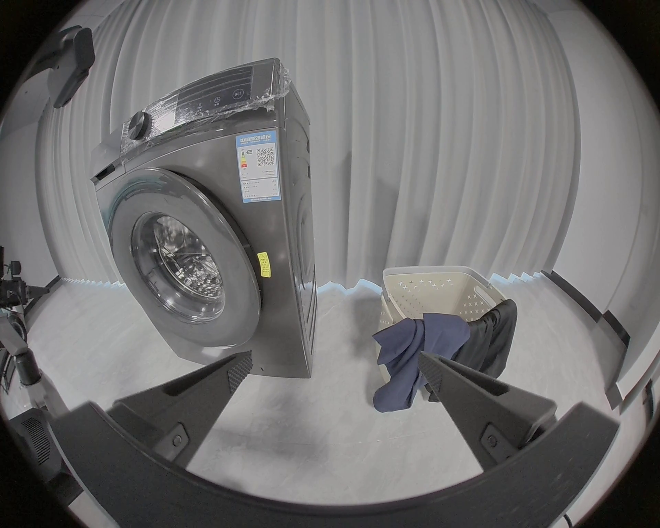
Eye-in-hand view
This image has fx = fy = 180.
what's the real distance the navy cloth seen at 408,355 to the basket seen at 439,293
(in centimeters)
Approximately 36 centimeters.
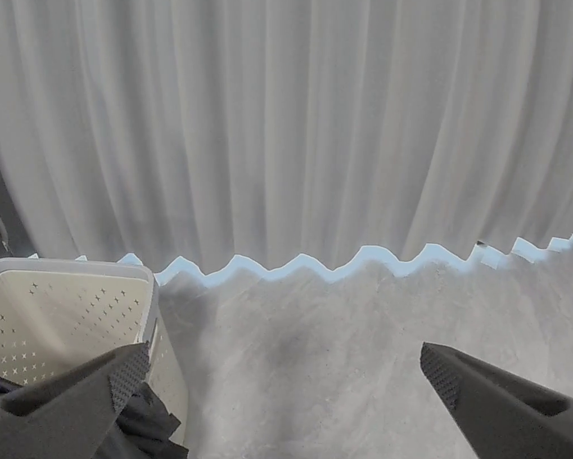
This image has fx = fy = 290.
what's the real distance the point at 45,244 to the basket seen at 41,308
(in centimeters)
Approximately 48 centimeters.
